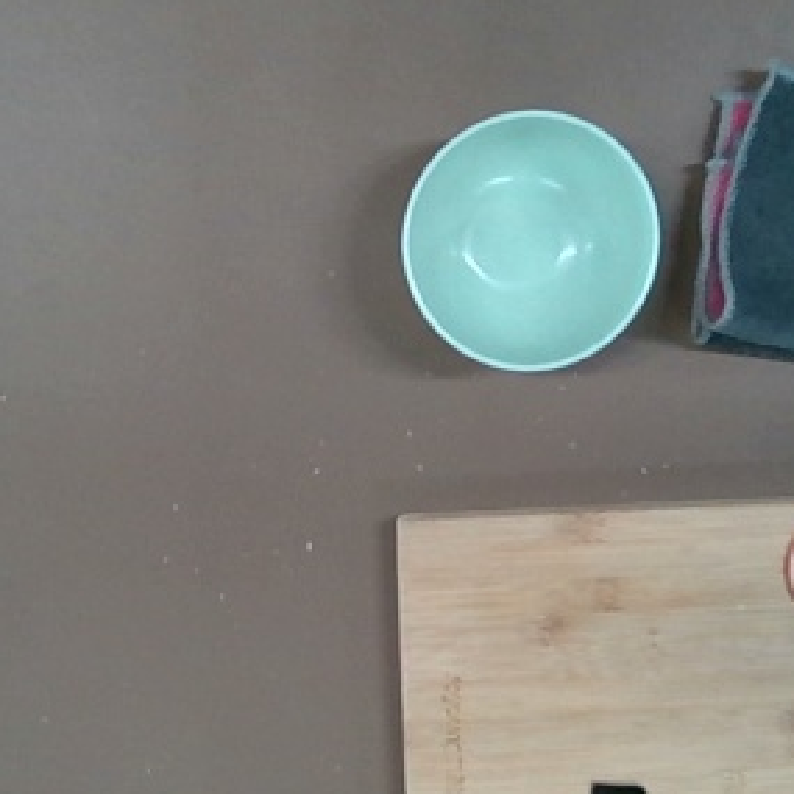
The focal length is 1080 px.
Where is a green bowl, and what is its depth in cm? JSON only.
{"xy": [533, 224], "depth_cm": 53.7}
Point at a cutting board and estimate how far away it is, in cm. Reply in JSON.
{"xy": [614, 647], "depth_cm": 57.4}
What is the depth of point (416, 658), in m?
0.576
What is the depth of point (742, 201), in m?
0.529
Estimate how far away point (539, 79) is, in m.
0.540
